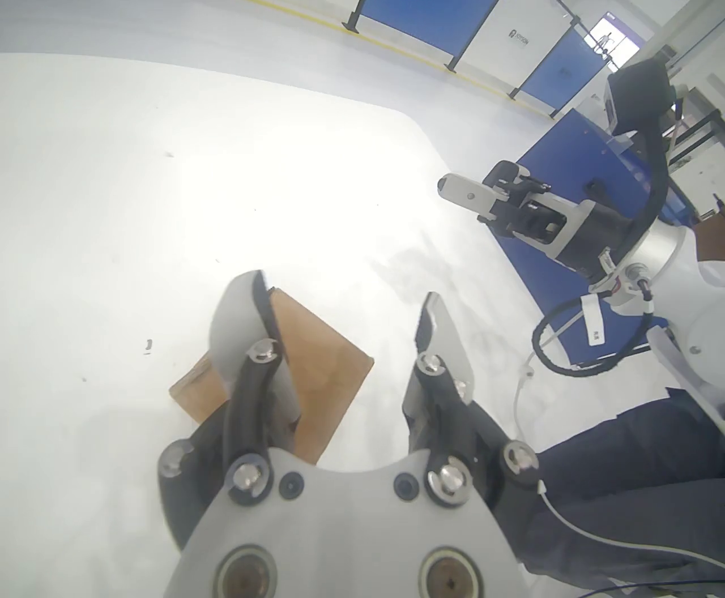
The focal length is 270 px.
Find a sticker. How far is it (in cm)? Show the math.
Position in the image: (590, 302)
Edge pixels: (588, 294), (598, 345)
Span in the image = √((598 - 588)² + (345 - 294)²) = 52 px
True span ≈ 3.8 cm
Distance = focal length · true span / span in the image = 270 · 3.8 / 52 = 19.7 cm
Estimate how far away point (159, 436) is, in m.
0.17
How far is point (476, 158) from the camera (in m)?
2.30
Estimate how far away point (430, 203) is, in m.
0.45
